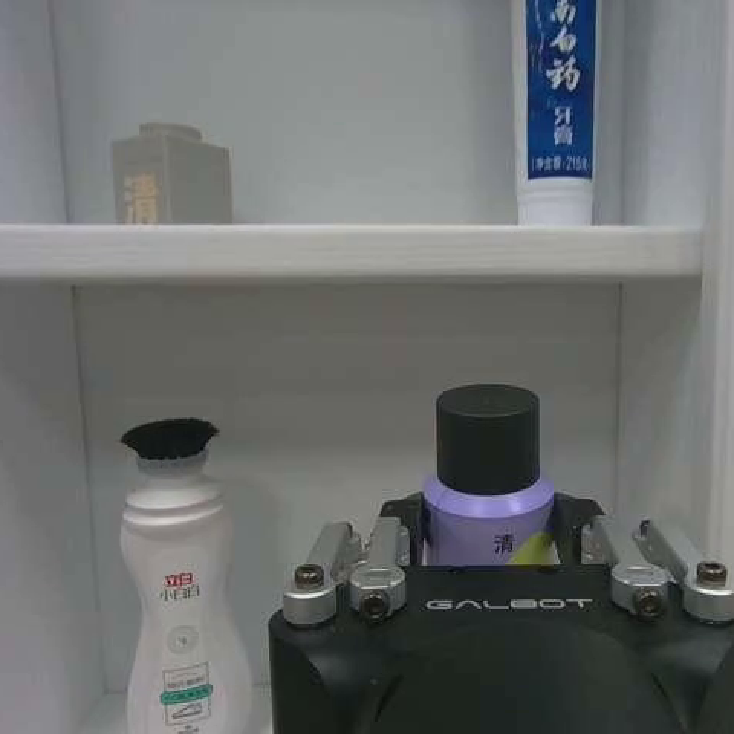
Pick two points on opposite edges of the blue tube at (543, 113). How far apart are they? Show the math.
Physical size ≈ 3.2 cm
Opposite edges: (516, 113), (594, 113)
Size in pixels = 594 - 516 = 78 px
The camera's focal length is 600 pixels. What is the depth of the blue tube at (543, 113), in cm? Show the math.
Distance from the camera = focal length · physical size / size in pixels = 600 · 3.2 / 78 = 24.6 cm
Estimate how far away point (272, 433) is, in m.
0.30
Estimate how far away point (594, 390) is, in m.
0.31
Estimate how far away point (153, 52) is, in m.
0.27
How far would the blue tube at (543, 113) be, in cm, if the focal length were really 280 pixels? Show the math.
Distance from the camera = focal length · physical size / size in pixels = 280 · 3.2 / 78 = 11.5 cm
